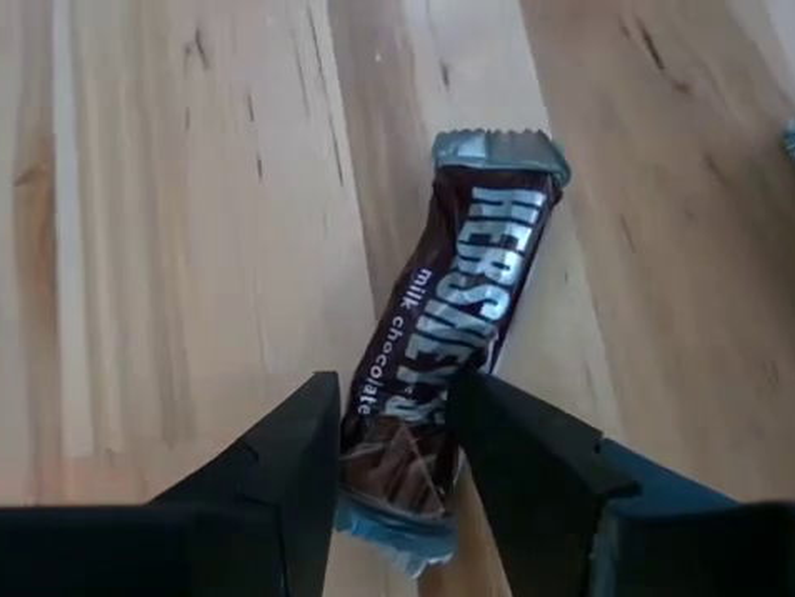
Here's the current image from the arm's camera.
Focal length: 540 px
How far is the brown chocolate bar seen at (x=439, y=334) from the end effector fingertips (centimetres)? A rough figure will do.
It measures 3 centimetres.

